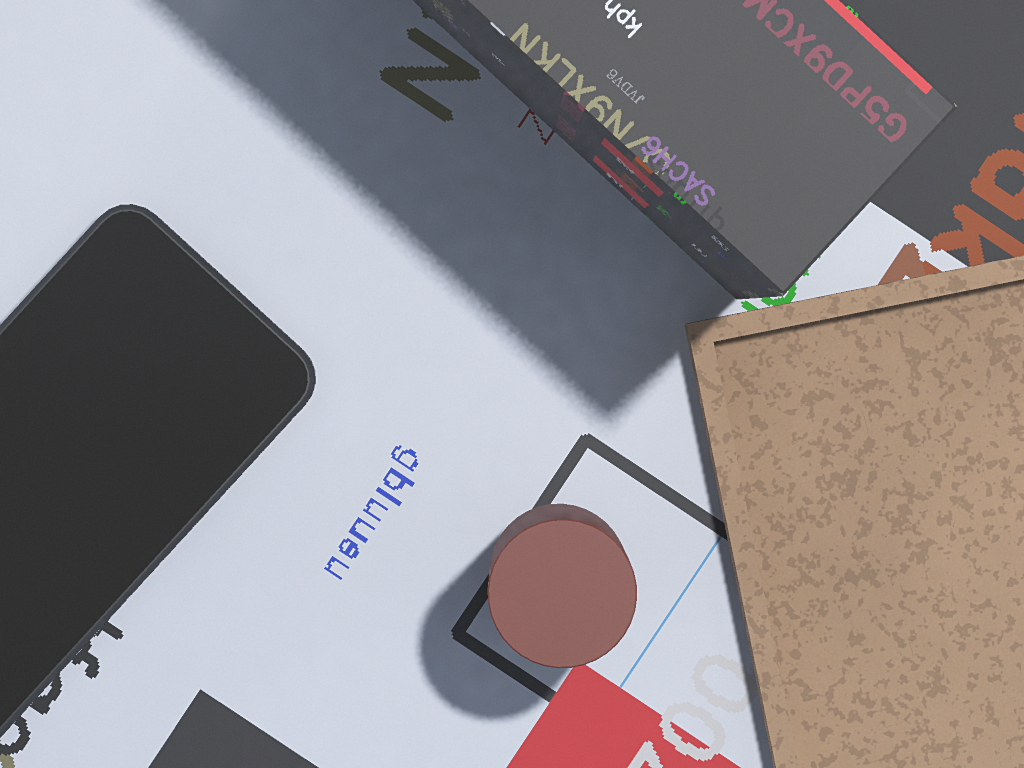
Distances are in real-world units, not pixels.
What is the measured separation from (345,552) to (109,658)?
0.237ft

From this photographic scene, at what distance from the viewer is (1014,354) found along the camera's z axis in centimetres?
117.7

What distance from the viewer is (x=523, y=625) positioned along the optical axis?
3.582ft

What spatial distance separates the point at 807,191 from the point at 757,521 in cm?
21.9

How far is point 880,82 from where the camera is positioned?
0.975 meters

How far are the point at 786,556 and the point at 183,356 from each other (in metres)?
0.176

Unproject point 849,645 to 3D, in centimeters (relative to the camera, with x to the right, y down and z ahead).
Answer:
(9.4, 7.3, 117.8)

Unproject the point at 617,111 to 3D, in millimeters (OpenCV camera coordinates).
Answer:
(24, -63, 975)

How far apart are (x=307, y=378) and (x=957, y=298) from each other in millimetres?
182

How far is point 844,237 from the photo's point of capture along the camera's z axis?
1180 mm

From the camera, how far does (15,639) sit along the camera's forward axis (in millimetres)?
1173

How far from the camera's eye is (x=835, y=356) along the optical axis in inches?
46.34

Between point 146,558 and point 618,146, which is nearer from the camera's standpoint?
point 618,146

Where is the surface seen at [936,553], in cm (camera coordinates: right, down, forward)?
(11.8, 4.7, 117.8)

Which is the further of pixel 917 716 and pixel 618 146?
pixel 917 716

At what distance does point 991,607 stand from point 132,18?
290 mm

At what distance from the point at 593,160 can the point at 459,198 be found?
2.09 inches

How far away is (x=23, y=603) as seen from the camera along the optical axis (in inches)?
46.18

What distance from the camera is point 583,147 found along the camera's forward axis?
3.686ft

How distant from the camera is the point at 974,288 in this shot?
1.162 meters

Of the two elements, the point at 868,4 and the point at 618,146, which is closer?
the point at 618,146
